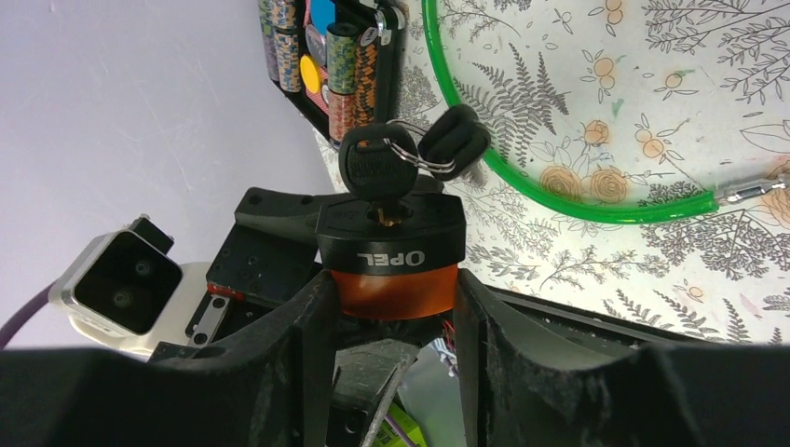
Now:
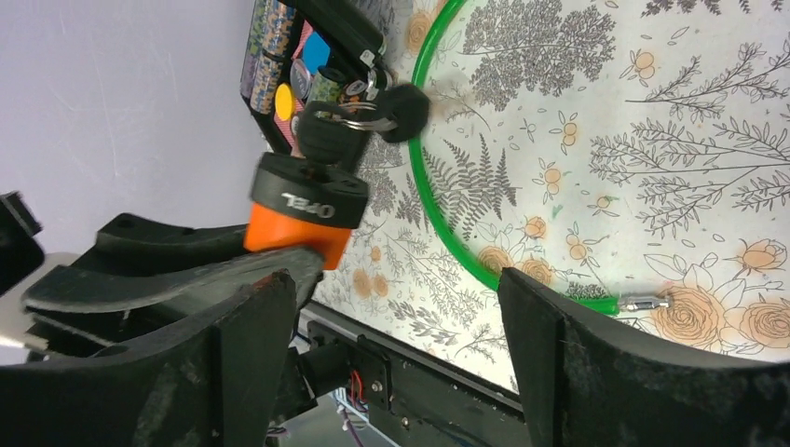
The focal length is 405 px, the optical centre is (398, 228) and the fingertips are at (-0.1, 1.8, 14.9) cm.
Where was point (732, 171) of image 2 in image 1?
out of view
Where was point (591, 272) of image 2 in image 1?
[674, 168]
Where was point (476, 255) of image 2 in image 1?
[537, 180]
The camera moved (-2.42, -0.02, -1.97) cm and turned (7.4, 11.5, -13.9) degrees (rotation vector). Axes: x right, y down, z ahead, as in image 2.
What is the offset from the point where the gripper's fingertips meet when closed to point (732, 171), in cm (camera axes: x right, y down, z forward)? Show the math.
In image 1: out of view, so can't triangulate
Estimated depth ≈ 22.7 cm
Right of the camera ≈ 19.0 cm
Down from the camera ≈ -3.2 cm
Offset = (right, down, depth) − fingertips = (19.0, -3.2, 22.7) − (-0.1, 1.8, 14.9) = (19.1, -5.0, 7.8) cm
Between the fingers? no
